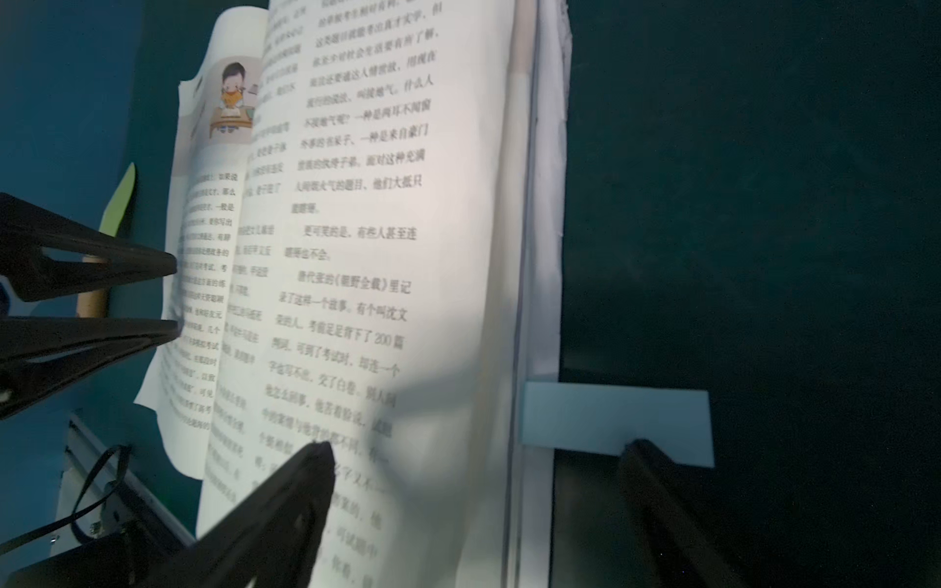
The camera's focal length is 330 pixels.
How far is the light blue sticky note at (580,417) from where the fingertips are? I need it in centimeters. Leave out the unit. 3.8
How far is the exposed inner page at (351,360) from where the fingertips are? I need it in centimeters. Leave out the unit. 5.7
